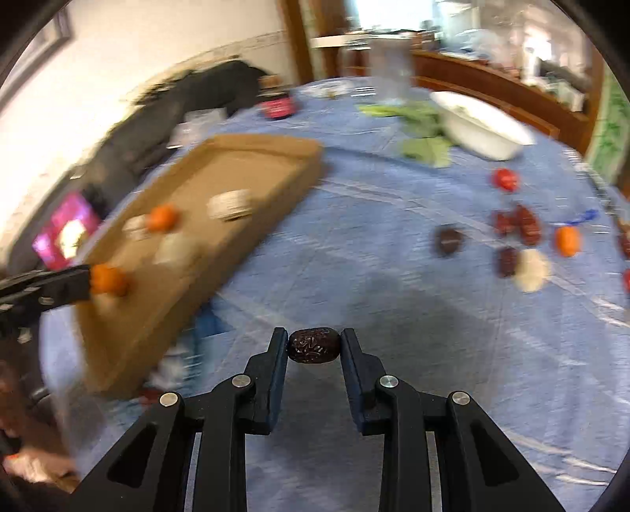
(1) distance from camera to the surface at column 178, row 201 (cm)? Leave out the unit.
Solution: 27.4
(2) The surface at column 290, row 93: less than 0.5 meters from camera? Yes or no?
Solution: Yes
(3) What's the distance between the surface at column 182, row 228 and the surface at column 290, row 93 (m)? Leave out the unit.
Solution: 0.312
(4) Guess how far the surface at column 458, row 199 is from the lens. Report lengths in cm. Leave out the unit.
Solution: 19.6
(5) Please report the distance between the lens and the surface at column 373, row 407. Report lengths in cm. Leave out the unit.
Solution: 6.9
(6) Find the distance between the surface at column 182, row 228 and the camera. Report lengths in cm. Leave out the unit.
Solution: 23.7
